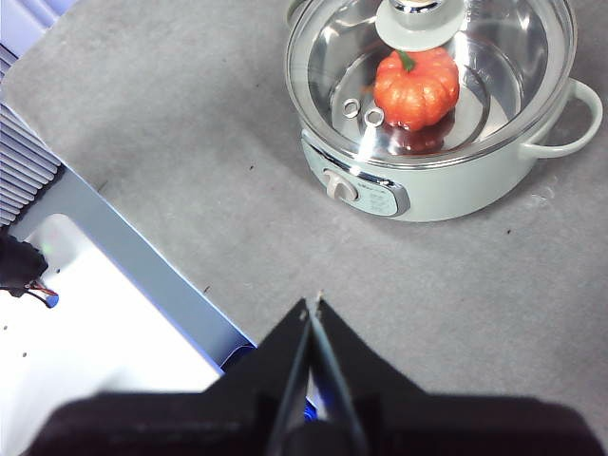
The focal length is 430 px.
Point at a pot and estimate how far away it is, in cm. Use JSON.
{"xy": [442, 171], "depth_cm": 33.6}
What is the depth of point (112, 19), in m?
0.69
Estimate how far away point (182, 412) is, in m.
0.05
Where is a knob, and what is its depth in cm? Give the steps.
Location: (338, 185)
Opposite edges: (324, 179), (356, 199)
Apparent span = √((356 − 324)² + (199 − 179)²) = 38 px
Physical span ≈ 3.5 cm
Depth = focal length × physical span / apparent span = 430 × 3.5 / 38 = 39.6 cm
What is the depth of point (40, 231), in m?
0.57
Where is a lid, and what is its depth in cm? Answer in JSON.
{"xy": [511, 47], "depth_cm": 41.7}
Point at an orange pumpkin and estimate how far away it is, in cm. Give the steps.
Location: (416, 89)
Opposite edges: (375, 93), (459, 86)
Apparent span = √((459 − 375)² + (93 − 86)²) = 84 px
Physical span ≈ 7.7 cm
Depth = focal length × physical span / apparent span = 430 × 7.7 / 84 = 39.4 cm
